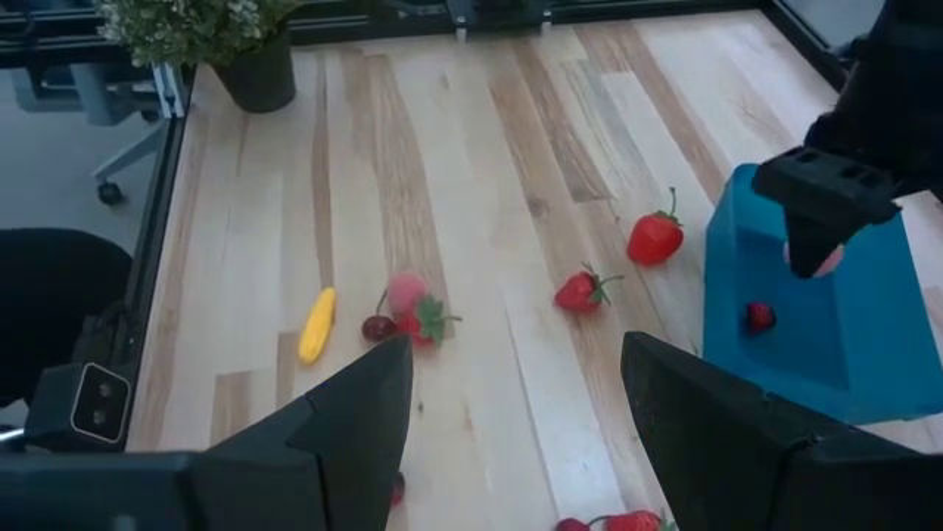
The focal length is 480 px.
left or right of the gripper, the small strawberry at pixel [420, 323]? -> left
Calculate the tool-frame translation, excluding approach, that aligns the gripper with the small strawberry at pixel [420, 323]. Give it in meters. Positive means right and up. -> -0.048, -0.100
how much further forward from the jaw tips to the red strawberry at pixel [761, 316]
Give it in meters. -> 0.234
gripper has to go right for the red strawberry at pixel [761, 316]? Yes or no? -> Yes.
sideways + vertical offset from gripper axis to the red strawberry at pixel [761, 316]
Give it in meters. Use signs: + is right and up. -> 0.211, -0.107
